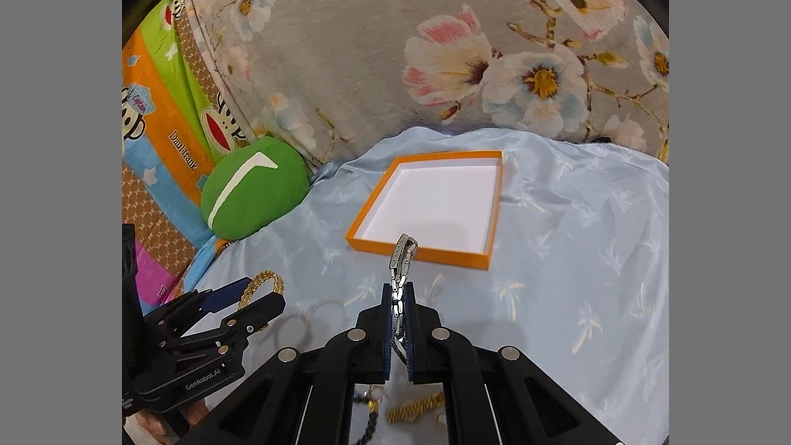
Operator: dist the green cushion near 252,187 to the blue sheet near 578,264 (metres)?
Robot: roughly 0.685m
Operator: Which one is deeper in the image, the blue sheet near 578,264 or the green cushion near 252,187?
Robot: the green cushion
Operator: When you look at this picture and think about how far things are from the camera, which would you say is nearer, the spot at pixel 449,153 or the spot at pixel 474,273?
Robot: the spot at pixel 474,273
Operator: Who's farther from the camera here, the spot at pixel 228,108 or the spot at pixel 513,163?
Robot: the spot at pixel 228,108
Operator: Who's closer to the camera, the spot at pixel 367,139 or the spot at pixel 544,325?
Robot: the spot at pixel 544,325
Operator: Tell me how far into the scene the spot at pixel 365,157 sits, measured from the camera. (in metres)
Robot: roughly 0.490m
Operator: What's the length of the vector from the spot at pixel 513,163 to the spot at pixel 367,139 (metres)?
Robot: roughly 0.334m
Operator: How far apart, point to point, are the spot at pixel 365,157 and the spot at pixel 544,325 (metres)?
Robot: roughly 0.460m
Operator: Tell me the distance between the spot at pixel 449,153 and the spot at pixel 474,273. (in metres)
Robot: roughly 0.227m
